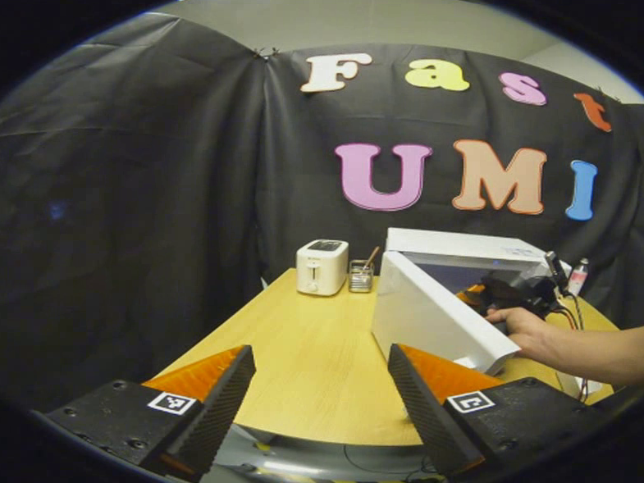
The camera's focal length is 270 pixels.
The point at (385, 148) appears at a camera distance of 822 millimetres.
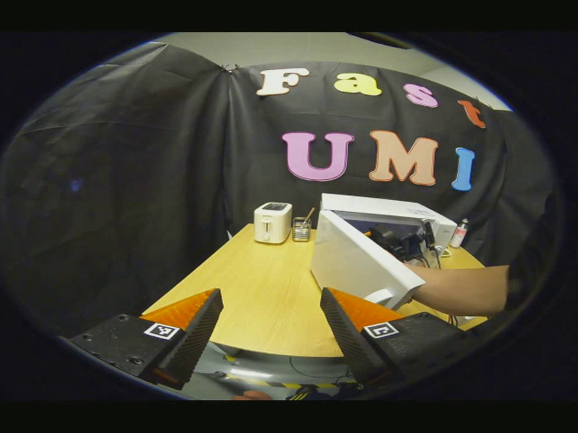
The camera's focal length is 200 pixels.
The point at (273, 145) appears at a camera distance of 860 millimetres.
